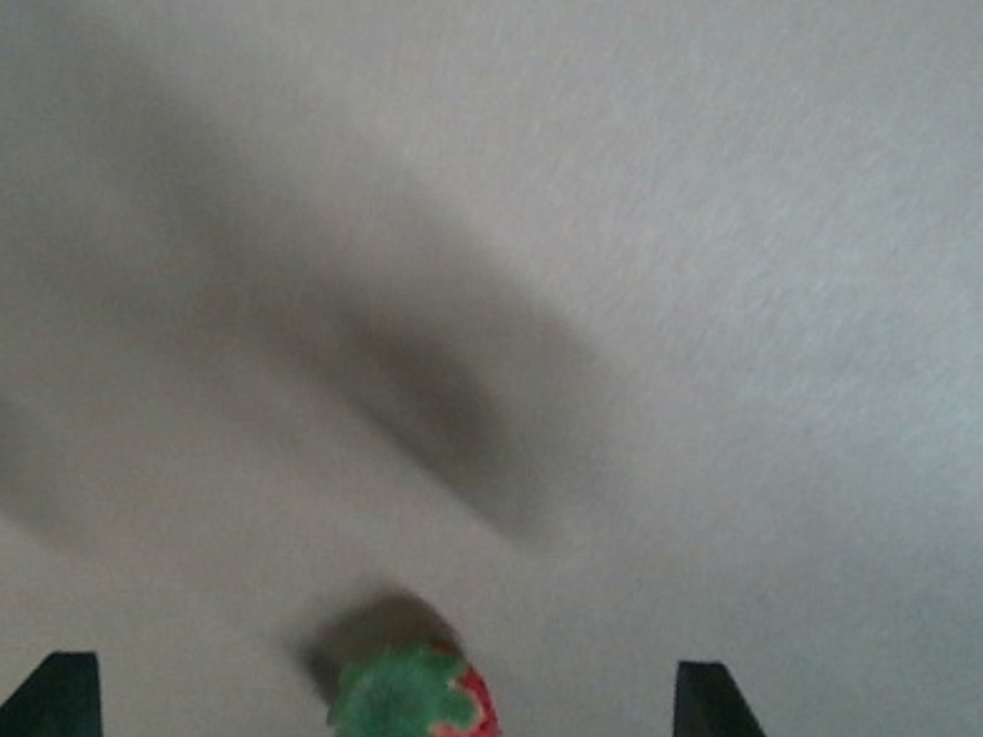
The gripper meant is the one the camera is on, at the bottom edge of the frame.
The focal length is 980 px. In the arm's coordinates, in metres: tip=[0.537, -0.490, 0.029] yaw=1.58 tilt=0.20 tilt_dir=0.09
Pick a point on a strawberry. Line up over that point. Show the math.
Strawberry: pixel (413, 730)
Where the gripper would land: (395, 617)
Error right in the image ≈ 0.004 m
Error up in the image ≈ -0.016 m
Image right, in the arm's axes = (cos(yaw), sin(yaw)) = (cos(1.58), sin(1.58)) = (-0.009, 1.000)
Image up, in the arm's axes = (-sin(yaw), cos(yaw)) = (-1.000, -0.009)
Move = error right × image right + error up × image up = 0.004 × (-0.009, 1.000) + (-0.016) × (-1.000, -0.009) = (0.016, 0.004) m
Goal = tip + move = (0.537, -0.490) + (0.016, 0.004) = (0.553, -0.486) m
Length of the move = √(0.016² + 0.004²) = 0.016 m
Already lined up (within 0.02 m)? 0.016 < 0.02, so yes
